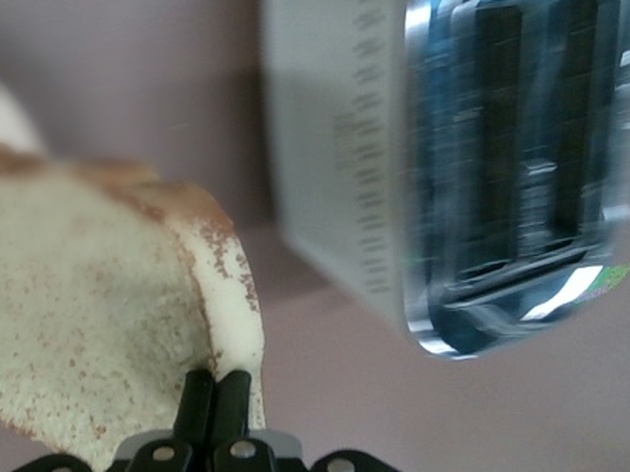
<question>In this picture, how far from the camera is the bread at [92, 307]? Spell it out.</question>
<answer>Seven inches</answer>
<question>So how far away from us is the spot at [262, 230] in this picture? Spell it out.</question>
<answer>Eighteen inches</answer>
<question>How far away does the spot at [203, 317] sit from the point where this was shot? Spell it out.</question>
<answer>Six inches</answer>
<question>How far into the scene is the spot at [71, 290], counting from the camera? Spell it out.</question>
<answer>Seven inches</answer>
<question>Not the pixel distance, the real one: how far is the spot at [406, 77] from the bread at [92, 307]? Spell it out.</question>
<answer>Seven inches</answer>
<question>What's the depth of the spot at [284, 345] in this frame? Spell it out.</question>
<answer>Twenty inches</answer>
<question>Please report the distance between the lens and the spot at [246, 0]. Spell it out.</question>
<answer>Fifteen inches</answer>
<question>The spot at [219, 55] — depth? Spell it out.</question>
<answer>Sixteen inches</answer>
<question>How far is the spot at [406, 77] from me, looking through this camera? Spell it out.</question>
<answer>Eleven inches</answer>
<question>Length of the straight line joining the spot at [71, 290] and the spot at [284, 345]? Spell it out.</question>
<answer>Fourteen inches</answer>
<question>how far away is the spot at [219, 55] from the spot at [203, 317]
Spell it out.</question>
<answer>Eleven inches</answer>
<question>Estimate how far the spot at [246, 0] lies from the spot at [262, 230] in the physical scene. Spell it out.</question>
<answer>Seven inches</answer>
